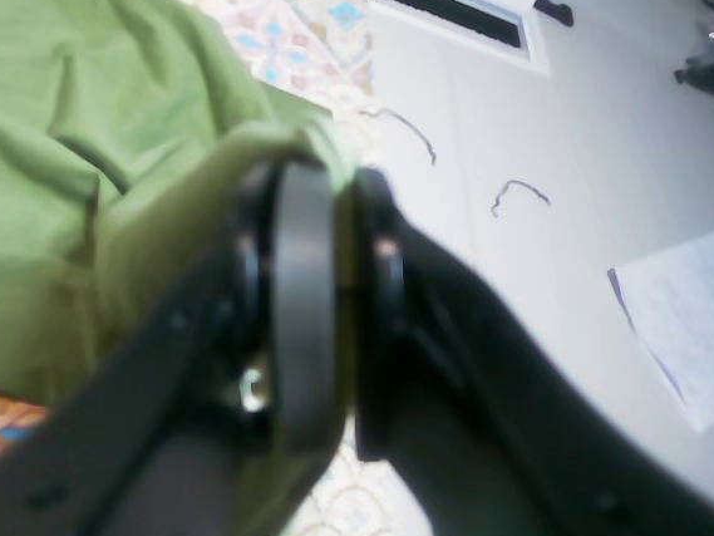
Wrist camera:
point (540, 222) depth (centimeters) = 55
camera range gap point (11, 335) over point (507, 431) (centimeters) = 26
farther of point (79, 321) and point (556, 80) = point (556, 80)
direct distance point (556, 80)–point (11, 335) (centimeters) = 53
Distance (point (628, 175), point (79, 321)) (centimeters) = 50
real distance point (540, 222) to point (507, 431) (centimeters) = 50
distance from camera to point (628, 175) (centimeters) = 64
